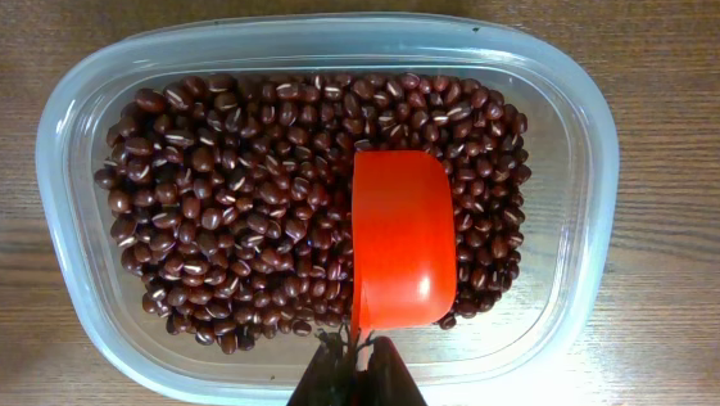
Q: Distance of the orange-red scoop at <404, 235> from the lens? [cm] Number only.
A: 11.3
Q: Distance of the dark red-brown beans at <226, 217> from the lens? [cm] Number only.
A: 13.3
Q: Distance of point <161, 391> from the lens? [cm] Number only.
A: 13.7
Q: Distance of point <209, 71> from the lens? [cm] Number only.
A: 12.3
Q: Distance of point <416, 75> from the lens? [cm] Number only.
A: 13.1
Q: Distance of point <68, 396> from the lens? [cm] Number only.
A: 23.6
